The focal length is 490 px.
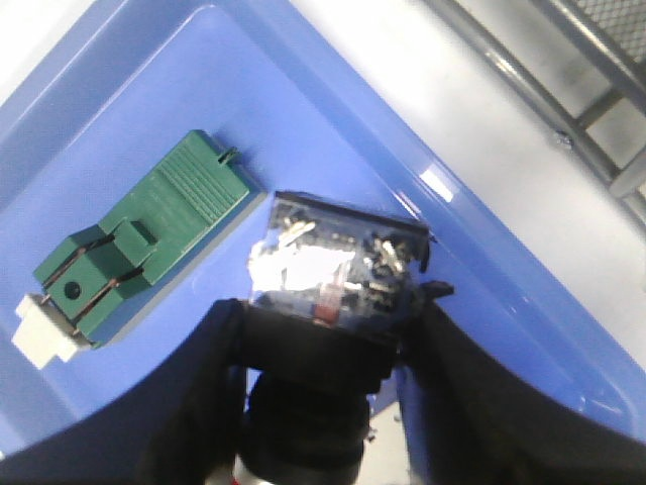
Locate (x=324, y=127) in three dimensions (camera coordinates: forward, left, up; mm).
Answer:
(265, 0, 49)

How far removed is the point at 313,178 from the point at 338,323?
0.168 meters

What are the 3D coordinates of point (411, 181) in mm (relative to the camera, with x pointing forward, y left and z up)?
(239, -42, 19)

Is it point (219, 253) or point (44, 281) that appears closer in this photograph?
point (44, 281)

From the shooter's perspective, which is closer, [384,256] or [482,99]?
[384,256]

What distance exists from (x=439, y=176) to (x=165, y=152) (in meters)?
0.148

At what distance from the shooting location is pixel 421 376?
9.9 cm

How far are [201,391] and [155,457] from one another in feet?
0.059

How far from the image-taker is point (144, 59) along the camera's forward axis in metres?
0.277

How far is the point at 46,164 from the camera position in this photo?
0.282 m

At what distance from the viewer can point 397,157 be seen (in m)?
0.234

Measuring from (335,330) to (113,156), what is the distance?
0.219m

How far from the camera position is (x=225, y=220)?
0.801ft

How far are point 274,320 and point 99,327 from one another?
16.5cm

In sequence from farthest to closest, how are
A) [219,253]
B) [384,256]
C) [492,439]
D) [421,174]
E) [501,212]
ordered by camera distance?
[219,253]
[501,212]
[421,174]
[384,256]
[492,439]

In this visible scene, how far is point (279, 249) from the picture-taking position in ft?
0.351

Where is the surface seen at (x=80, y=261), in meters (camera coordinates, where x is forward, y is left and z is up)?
(0.233, 0.114, -0.019)

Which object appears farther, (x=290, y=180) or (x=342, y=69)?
(x=290, y=180)

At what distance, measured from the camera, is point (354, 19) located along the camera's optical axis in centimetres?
26.4

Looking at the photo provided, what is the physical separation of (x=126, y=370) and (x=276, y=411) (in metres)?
0.209

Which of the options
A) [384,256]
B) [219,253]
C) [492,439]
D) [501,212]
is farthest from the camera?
[219,253]

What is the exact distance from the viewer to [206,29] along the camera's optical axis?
0.892ft

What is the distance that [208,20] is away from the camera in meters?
0.272
